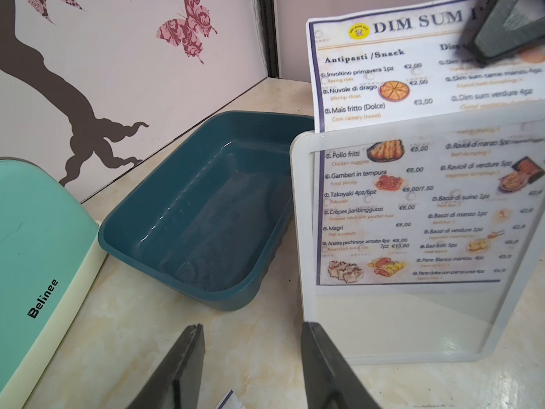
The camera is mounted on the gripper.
[request] Looking down the gripper's axis, how far ahead of the tips is the white menu holder near <425, 322>? Measure in cm.
[reply] around 7.4 centimetres
[request] State the up/down offset of the curled menu near <428, 208> from the gripper's pointing line in the tool frame. Measure in cm.
[reply] 1.8 centimetres up
[request] Moving forward 4 centimetres along where it's aimed, does the hand stay short of the curled menu near <428, 208>?
[reply] yes
[request] Which way to the white menu holder near <425, 322> from the tool tip, left or right?
[reply] right
